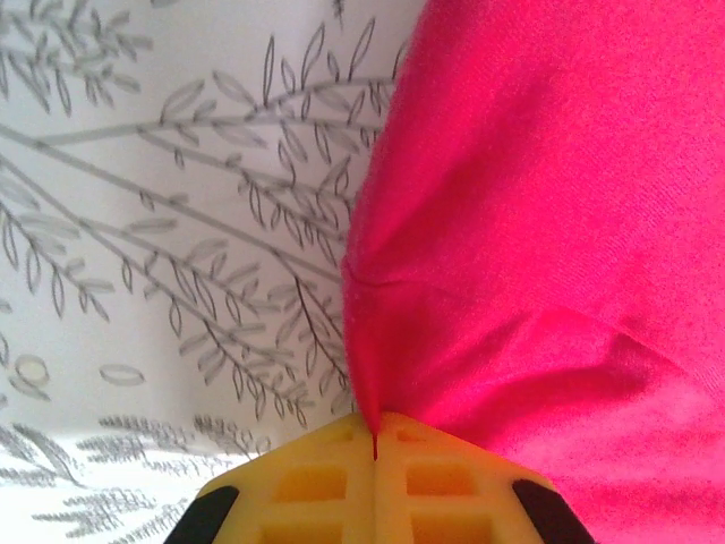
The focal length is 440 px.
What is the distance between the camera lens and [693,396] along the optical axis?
3.65 inches

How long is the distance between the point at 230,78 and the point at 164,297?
41mm

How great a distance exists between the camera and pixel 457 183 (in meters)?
0.077

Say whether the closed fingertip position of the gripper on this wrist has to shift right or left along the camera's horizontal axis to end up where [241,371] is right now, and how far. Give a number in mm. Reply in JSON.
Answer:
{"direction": "left", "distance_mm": 27}

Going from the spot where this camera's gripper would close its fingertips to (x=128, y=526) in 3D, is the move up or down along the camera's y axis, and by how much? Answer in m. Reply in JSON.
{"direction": "down", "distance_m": 0.023}

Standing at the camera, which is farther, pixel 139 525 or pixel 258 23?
pixel 139 525

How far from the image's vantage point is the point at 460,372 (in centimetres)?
8.7

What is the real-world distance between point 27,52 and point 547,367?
0.106 m

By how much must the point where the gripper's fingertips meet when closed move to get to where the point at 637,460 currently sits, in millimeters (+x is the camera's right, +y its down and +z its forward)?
(60, 8, 6)

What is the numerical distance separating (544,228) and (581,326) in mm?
23

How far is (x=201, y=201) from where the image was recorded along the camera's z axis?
7.7cm

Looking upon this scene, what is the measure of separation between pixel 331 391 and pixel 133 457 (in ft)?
0.148

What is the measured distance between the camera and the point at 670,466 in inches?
3.98

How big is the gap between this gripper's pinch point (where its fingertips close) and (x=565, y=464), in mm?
44

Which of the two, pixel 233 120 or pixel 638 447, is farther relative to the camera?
pixel 638 447

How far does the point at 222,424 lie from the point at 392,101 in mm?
72

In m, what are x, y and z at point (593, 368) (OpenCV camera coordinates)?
(0.047, 0.020, 0.091)

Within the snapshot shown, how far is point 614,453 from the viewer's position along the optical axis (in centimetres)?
9.8

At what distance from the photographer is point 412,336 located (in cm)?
8.5

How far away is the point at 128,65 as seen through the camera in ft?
0.227

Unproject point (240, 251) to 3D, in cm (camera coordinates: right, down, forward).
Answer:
(-2.3, -0.4, 8.0)

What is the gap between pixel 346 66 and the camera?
7.2 cm

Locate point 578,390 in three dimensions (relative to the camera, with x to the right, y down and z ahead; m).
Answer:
(0.044, 0.024, 0.091)

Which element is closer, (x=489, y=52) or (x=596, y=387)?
(x=489, y=52)

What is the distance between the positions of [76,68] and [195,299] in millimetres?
42
